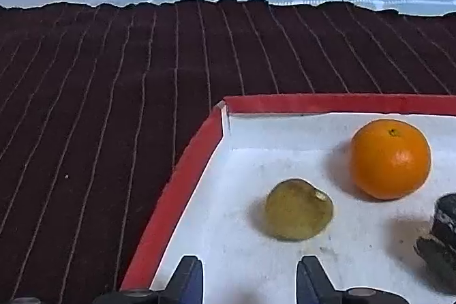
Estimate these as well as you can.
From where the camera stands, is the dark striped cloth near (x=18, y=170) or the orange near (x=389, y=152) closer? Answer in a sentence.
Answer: Out of the dark striped cloth near (x=18, y=170) and the orange near (x=389, y=152), closest to the camera is the orange.
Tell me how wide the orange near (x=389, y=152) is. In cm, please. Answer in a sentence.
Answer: The orange near (x=389, y=152) has a width of 4.0 centimeters.
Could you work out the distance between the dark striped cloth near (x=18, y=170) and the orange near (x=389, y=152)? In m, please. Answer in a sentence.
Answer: The distance from the dark striped cloth near (x=18, y=170) to the orange near (x=389, y=152) is 0.224 meters.
